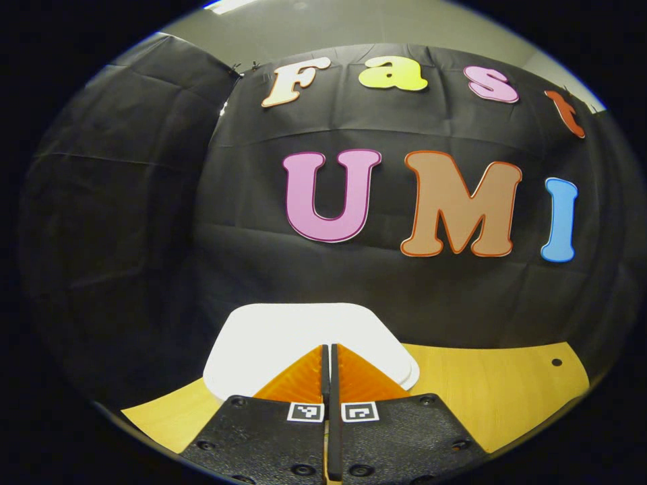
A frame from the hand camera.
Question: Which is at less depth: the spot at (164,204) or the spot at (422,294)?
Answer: the spot at (422,294)

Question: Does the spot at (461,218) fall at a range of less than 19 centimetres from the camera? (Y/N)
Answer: N

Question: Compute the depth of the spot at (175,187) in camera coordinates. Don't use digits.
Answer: sixty-four centimetres

